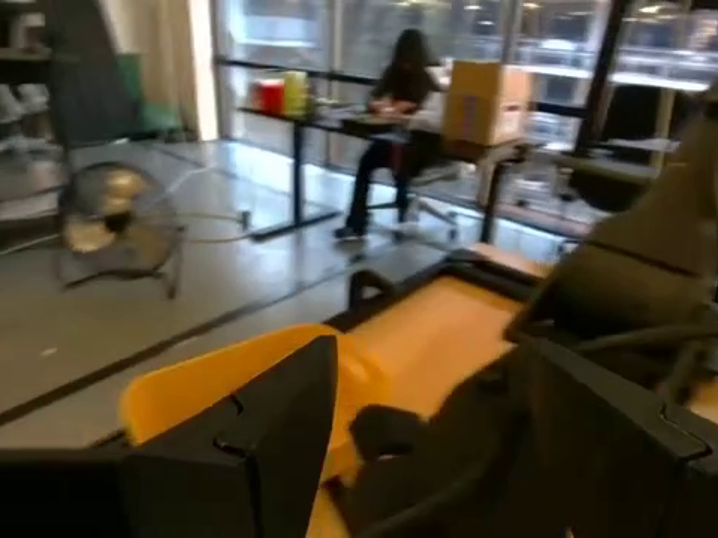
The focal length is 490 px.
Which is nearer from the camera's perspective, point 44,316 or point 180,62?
point 44,316

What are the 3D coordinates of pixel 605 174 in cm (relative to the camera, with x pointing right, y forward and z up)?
(52.8, 100.9, 20.4)

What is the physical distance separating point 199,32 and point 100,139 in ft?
4.433

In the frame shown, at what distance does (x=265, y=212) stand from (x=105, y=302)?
143.0 centimetres

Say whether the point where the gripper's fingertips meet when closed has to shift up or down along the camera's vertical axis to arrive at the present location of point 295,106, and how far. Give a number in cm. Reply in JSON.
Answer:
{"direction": "up", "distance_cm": 89.5}

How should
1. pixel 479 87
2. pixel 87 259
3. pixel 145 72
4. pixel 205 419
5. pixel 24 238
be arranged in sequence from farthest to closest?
1. pixel 145 72
2. pixel 24 238
3. pixel 87 259
4. pixel 479 87
5. pixel 205 419

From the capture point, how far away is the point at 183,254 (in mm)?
2831

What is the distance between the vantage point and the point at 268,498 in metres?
0.064

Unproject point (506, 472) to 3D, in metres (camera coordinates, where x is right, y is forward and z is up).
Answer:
(0.056, 0.179, -0.077)

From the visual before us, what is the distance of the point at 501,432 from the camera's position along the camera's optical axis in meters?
0.185

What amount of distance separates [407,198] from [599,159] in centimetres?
211.1

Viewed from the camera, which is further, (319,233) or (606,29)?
(319,233)

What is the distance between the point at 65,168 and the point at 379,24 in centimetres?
246.8

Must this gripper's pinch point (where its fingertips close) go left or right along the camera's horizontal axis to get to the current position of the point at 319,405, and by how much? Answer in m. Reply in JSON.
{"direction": "left", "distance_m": 0.023}

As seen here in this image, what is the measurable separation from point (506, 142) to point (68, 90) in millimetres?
2992

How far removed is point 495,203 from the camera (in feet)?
7.874

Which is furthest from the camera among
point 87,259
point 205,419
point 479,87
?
point 87,259

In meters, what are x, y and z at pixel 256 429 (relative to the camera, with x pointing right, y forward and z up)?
(-0.013, 0.064, -0.021)

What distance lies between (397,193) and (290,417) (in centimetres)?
306.1

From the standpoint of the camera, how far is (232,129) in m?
4.789

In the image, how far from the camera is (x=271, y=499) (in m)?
0.065

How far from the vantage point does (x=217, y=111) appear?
15.817ft

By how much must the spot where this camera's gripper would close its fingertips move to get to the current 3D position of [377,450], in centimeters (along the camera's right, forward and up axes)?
(-0.4, 19.0, -9.3)

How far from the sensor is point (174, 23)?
14.332 feet

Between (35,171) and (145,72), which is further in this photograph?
(145,72)

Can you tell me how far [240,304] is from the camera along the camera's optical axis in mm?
2381

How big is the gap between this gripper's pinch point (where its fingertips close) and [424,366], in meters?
0.500
